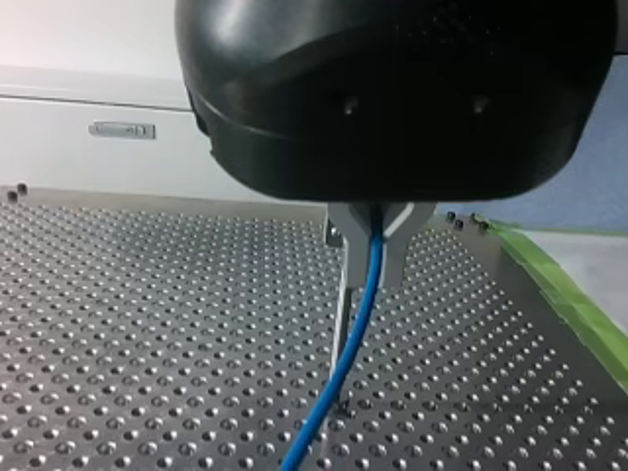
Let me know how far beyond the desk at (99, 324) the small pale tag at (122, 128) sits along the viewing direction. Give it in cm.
68.2 centimetres
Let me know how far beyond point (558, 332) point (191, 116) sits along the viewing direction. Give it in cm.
64.0 centimetres
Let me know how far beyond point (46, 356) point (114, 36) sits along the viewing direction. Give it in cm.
92.9 centimetres
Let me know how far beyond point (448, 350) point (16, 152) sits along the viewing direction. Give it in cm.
66.5 centimetres
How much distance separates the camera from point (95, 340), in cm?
39.6 centimetres
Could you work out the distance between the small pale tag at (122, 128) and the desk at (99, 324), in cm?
75.5 centimetres
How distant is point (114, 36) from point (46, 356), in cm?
108.7 centimetres
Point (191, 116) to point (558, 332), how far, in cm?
81.8 centimetres
